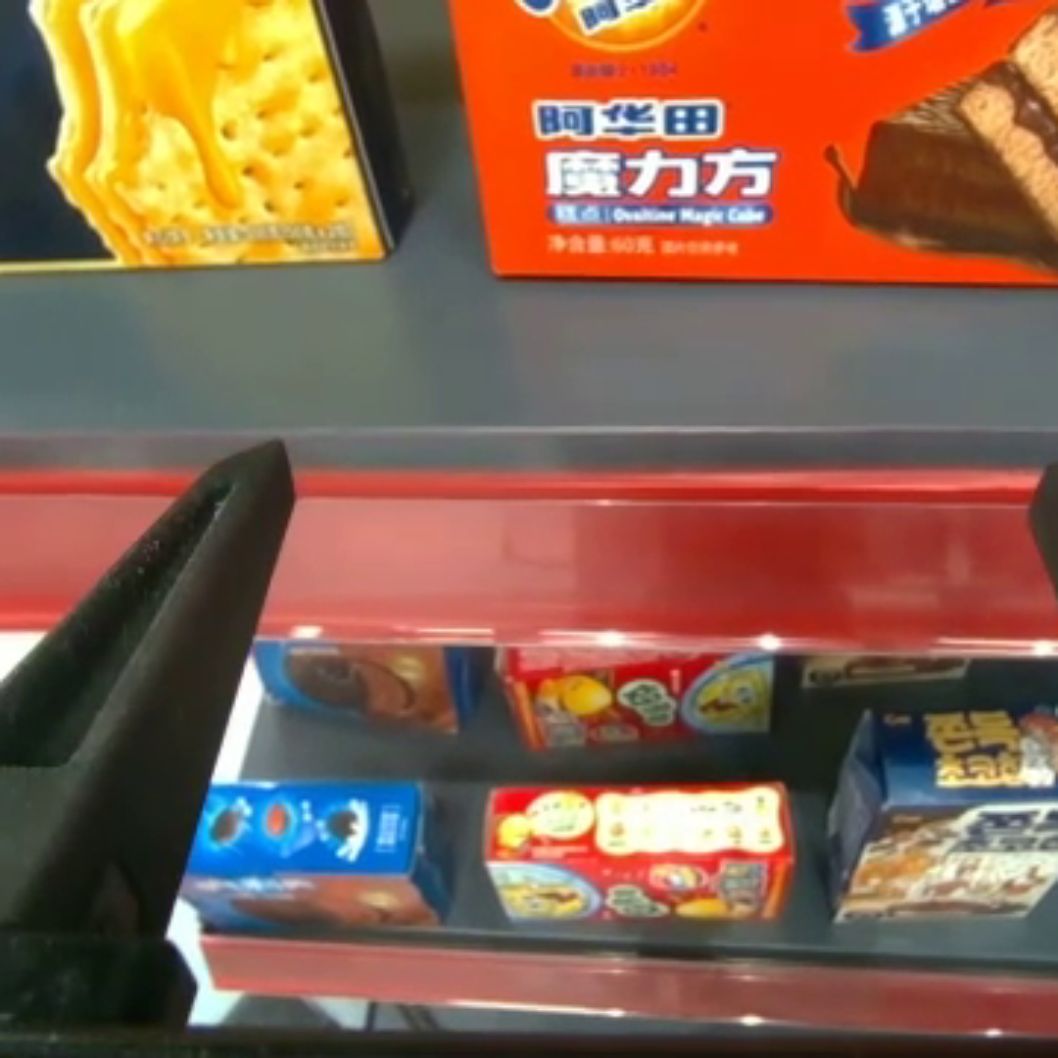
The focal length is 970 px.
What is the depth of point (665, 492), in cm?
19.9
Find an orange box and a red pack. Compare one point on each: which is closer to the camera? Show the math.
Orange box: at (862, 142), depth ≈ 20.4 cm
Red pack: at (595, 695), depth ≈ 54.5 cm
Compare the depths: 20.4 < 54.5
Closer to the camera: orange box
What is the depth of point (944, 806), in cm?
41.4
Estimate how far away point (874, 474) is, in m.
0.200
